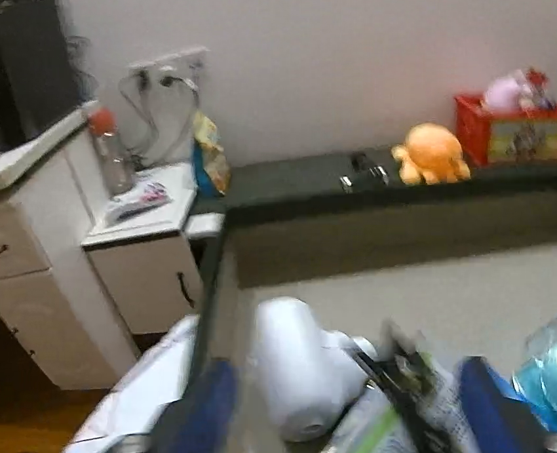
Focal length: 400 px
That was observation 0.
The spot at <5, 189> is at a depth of 75.7 centimeters.
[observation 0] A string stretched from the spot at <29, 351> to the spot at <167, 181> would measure 67.5 centimeters.
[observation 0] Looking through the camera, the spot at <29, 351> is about 102.0 centimeters away.
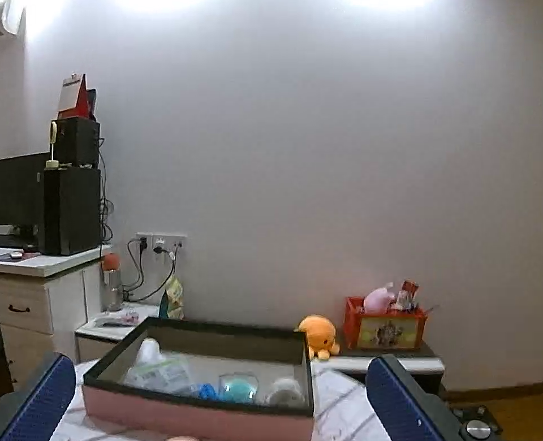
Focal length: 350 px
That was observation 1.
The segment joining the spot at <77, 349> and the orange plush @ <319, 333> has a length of 97.0 centimeters.
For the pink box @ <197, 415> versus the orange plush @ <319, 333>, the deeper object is the orange plush.
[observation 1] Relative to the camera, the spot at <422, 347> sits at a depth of 133.1 centimeters.
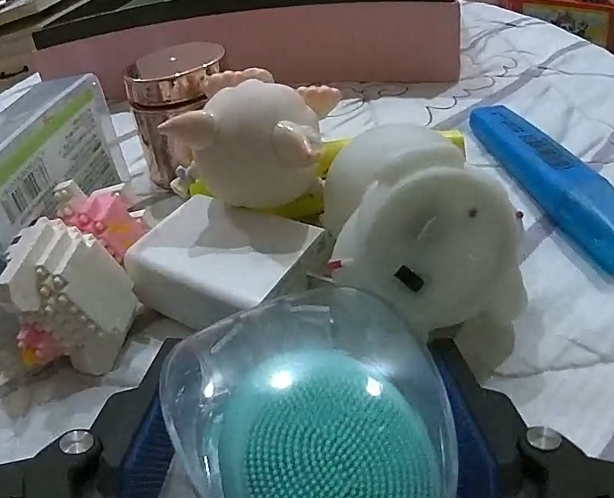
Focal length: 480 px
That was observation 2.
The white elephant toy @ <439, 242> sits 9.9 centimeters from the camera.
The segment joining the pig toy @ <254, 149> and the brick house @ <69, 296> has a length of 6.3 centimeters.
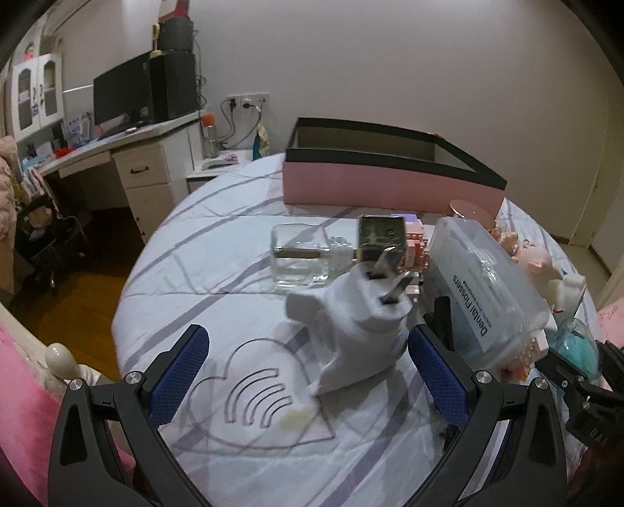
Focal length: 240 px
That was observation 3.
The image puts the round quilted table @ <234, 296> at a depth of 14.5 centimeters.
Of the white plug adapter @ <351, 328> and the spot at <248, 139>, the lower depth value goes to the white plug adapter @ <351, 328>.
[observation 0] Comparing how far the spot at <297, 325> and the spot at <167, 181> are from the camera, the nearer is the spot at <297, 325>.
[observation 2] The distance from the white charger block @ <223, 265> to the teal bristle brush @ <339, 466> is 6.9 centimeters.
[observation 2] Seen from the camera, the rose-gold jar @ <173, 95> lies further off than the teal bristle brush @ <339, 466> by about 9.9 centimeters.
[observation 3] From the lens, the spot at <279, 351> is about 11.8 centimeters away.
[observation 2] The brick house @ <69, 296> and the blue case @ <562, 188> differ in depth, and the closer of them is the brick house.
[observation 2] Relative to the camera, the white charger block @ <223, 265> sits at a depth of 12.8 centimeters.
